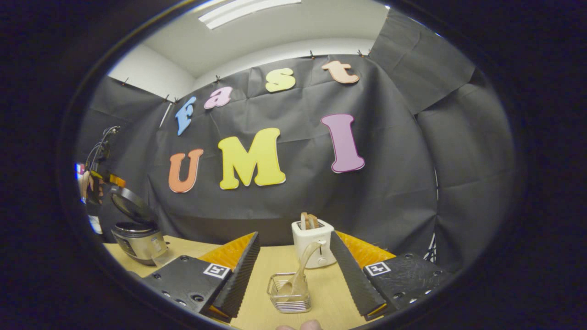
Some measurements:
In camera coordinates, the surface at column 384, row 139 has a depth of 58.1 centimeters.
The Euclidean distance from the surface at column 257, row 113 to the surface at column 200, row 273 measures 90.6 centimeters.
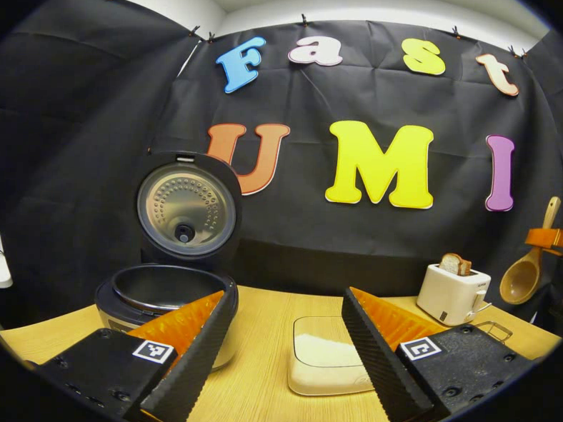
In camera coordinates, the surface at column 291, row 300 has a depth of 63.9 centimeters.
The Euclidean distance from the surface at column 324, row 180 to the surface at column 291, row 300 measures 43.2 centimeters.
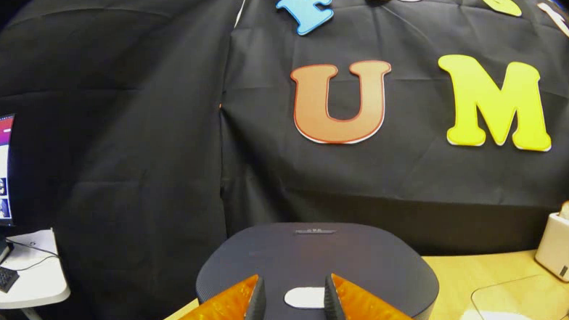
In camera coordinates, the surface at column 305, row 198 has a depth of 66.6 centimeters.
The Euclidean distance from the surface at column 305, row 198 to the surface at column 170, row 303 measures 67.5 centimeters.
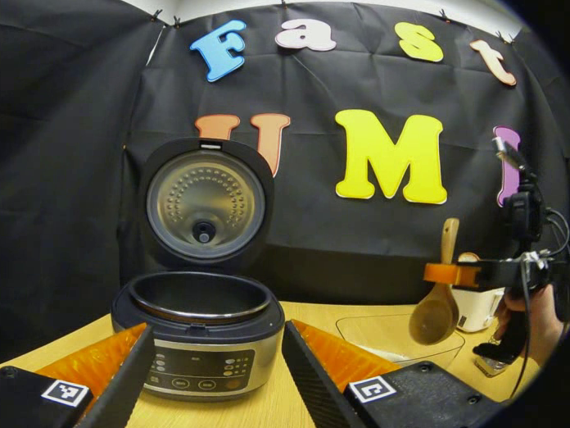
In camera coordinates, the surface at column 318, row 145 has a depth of 74.5 centimeters.
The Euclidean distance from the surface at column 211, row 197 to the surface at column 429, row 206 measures 59.2 centimeters.
